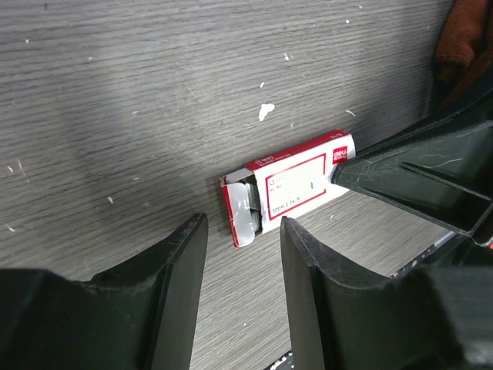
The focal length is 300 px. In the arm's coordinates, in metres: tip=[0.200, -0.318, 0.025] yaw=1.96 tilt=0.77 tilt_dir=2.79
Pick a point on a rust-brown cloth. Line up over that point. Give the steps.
Rust-brown cloth: at (464, 49)
Spot straight below the gripper: (239, 218)
Error right in the image ≈ 0.167 m
Error up in the image ≈ 0.086 m
Image right, in the arm's axes = (cos(yaw), sin(yaw)) = (cos(1.96), sin(1.96)) = (-0.379, 0.925)
Image up, in the arm's axes = (-sin(yaw), cos(yaw)) = (-0.925, -0.379)
Move = error right × image right + error up × image up = 0.167 × (-0.379, 0.925) + 0.086 × (-0.925, -0.379) = (-0.143, 0.122) m
Goal = tip + move = (0.200, -0.318) + (-0.143, 0.122) = (0.057, -0.196) m
Length of the move = √((-0.143)² + 0.122²) = 0.188 m
Lined up before moving (within 0.02 m)? 0.188 ≥ 0.02, so no
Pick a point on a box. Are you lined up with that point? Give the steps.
Box: at (286, 183)
Spot straight below the gripper: (239, 218)
Error right in the image ≈ 0.029 m
Error up in the image ≈ 0.014 m
Image right, in the arm's axes = (cos(yaw), sin(yaw)) = (cos(1.96), sin(1.96)) = (-0.379, 0.925)
Image up, in the arm's axes = (-sin(yaw), cos(yaw)) = (-0.925, -0.379)
Move = error right × image right + error up × image up = 0.029 × (-0.379, 0.925) + 0.014 × (-0.925, -0.379) = (-0.024, 0.022) m
Goal = tip + move = (0.200, -0.318) + (-0.024, 0.022) = (0.176, -0.296) m
Length of the move = √((-0.024)² + 0.022²) = 0.033 m
Lined up (within 0.02 m)? 0.033 ≥ 0.02, so no
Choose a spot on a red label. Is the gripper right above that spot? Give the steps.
Red label: at (340, 156)
Spot straight below the gripper: (239, 218)
Error right in the image ≈ 0.066 m
Error up in the image ≈ 0.025 m
Image right, in the arm's axes = (cos(yaw), sin(yaw)) = (cos(1.96), sin(1.96)) = (-0.379, 0.925)
Image up, in the arm's axes = (-sin(yaw), cos(yaw)) = (-0.925, -0.379)
Move = error right × image right + error up × image up = 0.066 × (-0.379, 0.925) + 0.025 × (-0.925, -0.379) = (-0.048, 0.052) m
Goal = tip + move = (0.200, -0.318) + (-0.048, 0.052) = (0.152, -0.266) m
Length of the move = √((-0.048)² + 0.052²) = 0.071 m
Lined up (within 0.02 m)? 0.071 ≥ 0.02, so no
